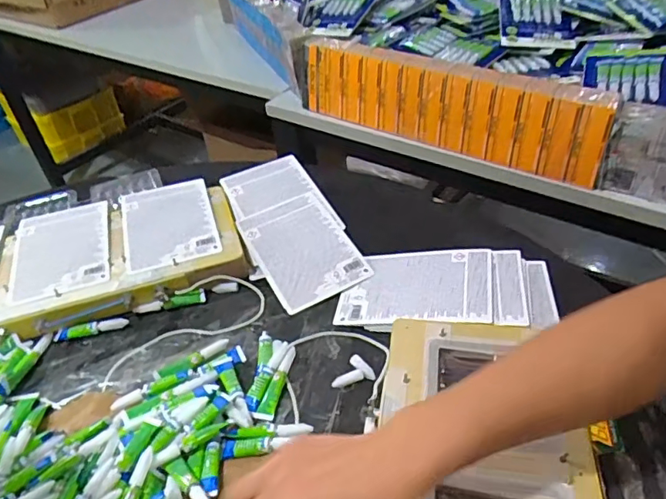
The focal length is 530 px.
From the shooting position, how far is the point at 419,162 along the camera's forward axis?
878 mm

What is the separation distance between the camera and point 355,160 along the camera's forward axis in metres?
0.983

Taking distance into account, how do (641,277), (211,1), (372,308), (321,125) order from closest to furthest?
(372,308), (641,277), (321,125), (211,1)

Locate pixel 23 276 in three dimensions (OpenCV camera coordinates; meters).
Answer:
(-0.370, 0.032, 0.628)

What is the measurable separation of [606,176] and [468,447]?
513 millimetres

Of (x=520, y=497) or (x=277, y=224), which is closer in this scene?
(x=520, y=497)

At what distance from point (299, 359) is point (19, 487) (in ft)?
0.883

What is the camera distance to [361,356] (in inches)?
21.56

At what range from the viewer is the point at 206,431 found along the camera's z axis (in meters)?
0.472

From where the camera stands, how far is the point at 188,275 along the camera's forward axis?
0.626 metres

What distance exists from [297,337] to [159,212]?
0.269 m

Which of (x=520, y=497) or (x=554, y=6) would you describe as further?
(x=554, y=6)

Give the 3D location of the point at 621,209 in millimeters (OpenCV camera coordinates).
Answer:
(386, -54, 721)

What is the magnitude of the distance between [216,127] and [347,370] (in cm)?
122.7

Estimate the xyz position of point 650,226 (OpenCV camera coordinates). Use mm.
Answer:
(419, -31, 712)

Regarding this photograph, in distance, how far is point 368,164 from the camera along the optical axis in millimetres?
969

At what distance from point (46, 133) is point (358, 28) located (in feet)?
6.183

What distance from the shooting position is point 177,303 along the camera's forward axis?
24.60 inches

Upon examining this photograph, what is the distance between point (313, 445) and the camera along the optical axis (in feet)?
1.131

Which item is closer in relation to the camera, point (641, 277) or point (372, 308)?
point (372, 308)

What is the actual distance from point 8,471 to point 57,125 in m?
2.301

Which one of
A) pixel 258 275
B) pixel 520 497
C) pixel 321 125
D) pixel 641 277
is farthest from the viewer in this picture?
pixel 321 125

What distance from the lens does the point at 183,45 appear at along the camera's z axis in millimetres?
1276
